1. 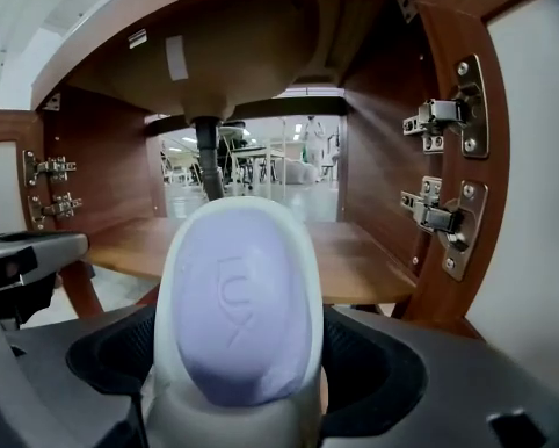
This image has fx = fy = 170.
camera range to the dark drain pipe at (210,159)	10.7 in.
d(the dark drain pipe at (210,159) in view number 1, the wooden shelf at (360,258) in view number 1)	10.7 in.
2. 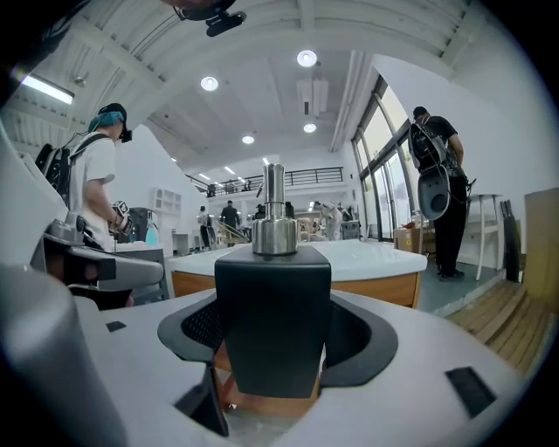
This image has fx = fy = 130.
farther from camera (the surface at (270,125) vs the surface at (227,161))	The surface at (227,161).
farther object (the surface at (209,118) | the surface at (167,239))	The surface at (209,118).
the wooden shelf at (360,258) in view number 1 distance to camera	8.8 in.
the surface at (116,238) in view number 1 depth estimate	9.9 in.
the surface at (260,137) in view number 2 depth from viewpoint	232.7 in.
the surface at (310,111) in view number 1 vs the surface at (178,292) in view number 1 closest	The surface at (178,292) in view number 1.
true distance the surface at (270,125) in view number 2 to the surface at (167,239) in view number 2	234.4 in.
